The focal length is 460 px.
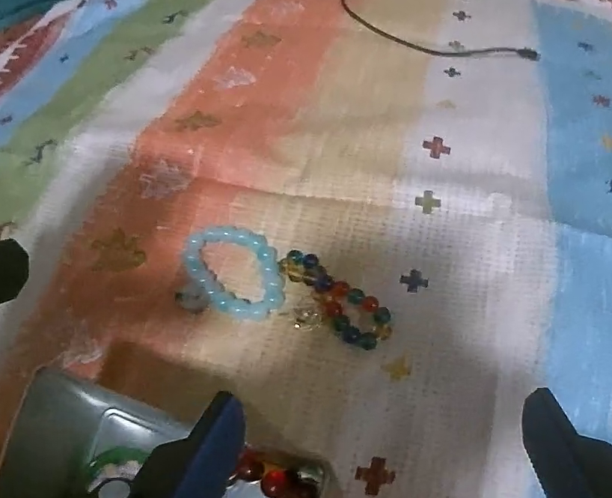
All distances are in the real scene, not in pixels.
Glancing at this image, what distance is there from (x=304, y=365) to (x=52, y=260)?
19.4cm

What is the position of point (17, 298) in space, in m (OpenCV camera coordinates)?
(-0.203, 0.029, 0.273)

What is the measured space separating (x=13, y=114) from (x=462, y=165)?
46.9 centimetres

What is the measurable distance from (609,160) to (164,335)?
0.339m

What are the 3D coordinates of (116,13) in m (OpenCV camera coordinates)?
(-0.267, -0.315, 0.525)

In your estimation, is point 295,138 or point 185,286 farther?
point 295,138

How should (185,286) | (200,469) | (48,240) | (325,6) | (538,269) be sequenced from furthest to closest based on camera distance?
(325,6) → (48,240) → (185,286) → (538,269) → (200,469)

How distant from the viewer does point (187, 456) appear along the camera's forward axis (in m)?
0.086

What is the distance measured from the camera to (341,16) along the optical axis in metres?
0.444

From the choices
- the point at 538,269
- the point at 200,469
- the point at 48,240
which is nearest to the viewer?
the point at 200,469

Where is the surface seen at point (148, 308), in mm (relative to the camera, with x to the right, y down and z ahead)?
(-95, 34, 264)

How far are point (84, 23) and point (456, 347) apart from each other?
60.8 centimetres

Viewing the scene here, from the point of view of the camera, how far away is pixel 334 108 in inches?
13.96

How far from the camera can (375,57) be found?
1.292 feet

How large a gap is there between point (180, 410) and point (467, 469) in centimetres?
14.9

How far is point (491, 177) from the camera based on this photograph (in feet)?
0.969

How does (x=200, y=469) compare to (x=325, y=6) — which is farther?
(x=325, y=6)

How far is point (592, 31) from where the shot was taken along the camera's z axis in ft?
1.390

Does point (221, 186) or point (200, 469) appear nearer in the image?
point (200, 469)

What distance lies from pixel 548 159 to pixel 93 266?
1.078 feet

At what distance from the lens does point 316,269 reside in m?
0.272

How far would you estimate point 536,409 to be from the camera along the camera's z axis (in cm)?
9.6

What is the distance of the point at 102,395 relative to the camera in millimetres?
179
